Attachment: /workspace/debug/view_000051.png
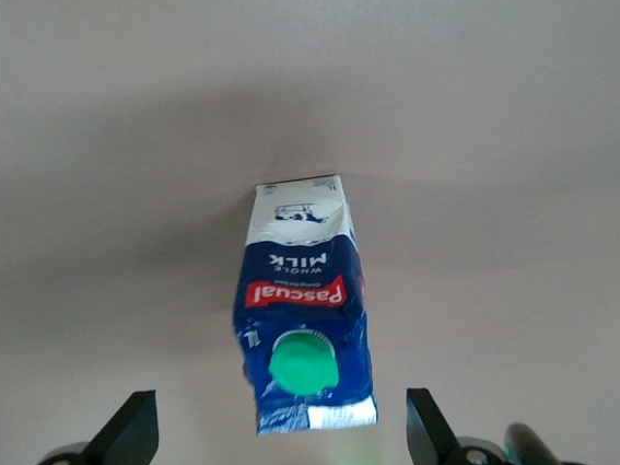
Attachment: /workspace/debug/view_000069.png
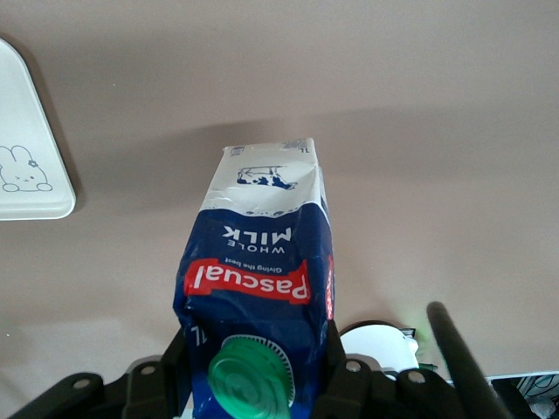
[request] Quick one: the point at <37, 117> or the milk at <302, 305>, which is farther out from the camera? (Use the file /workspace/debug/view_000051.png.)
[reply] The point at <37, 117> is more distant.
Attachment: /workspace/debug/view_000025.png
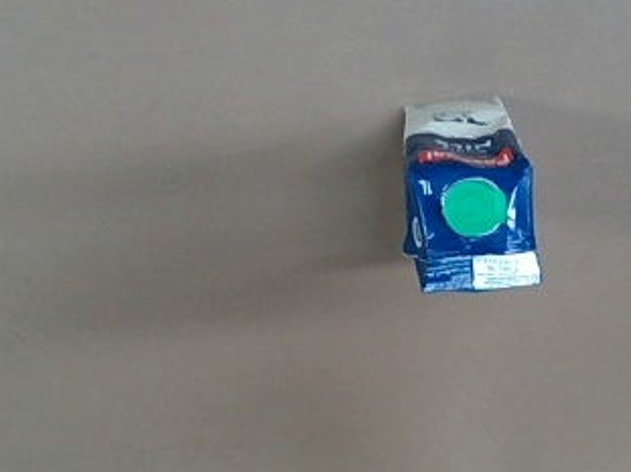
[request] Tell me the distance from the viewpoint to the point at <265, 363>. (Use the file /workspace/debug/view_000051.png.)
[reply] Roughly 219mm.
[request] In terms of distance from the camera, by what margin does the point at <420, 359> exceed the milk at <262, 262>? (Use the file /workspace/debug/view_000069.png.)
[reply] By about 560mm.
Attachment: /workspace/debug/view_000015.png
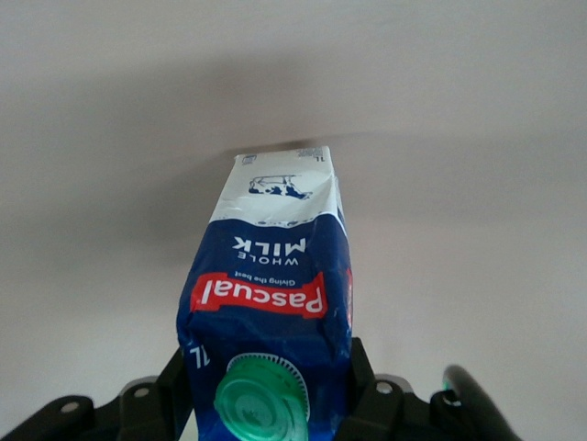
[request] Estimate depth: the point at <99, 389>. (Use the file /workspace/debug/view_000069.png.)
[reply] That's 105mm.
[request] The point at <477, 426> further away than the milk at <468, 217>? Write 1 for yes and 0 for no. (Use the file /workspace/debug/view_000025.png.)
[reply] 1
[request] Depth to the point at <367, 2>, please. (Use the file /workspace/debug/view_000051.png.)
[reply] That's 322mm.
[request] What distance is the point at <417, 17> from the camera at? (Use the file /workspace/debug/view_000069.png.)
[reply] The depth is 344mm.
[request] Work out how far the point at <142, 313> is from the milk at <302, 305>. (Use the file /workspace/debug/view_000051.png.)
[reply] Approximately 270mm.
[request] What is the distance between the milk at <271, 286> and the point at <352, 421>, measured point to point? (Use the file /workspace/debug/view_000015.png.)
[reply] Estimated: 55mm.
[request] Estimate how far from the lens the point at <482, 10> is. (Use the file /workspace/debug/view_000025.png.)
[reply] It's 582mm away.
